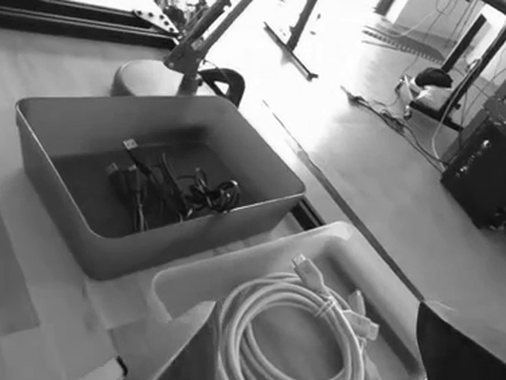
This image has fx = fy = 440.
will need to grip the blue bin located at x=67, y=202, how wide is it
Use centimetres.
26.0
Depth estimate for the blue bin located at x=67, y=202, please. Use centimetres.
36.1
